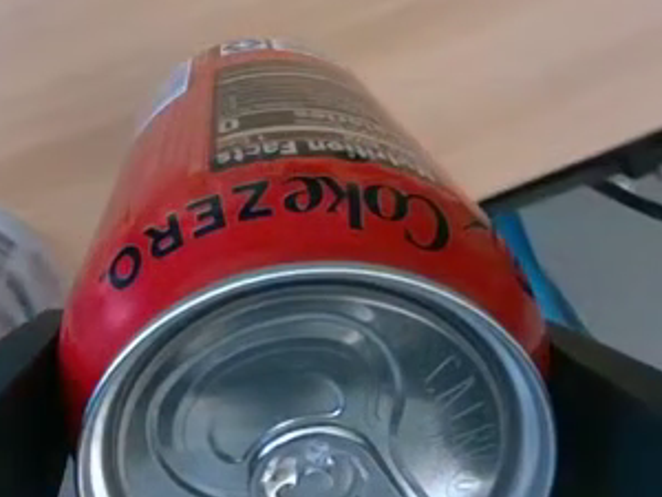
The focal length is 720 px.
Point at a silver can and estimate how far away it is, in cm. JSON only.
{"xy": [318, 453], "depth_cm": 8.9}
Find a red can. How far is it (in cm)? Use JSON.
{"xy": [279, 177], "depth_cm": 8.5}
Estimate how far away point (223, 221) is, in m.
0.08
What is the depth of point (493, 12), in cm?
19.2
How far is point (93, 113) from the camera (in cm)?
19.5
